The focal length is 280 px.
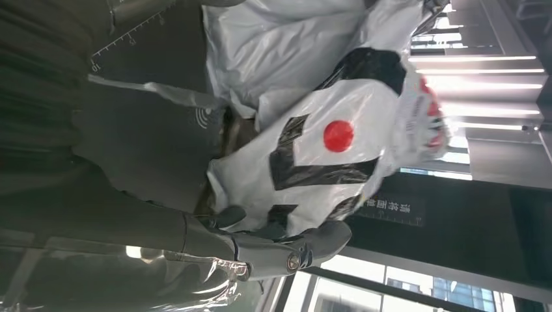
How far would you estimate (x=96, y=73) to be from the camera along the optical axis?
0.243 m

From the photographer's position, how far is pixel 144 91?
0.958 ft

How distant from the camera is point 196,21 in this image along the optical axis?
14.07 inches
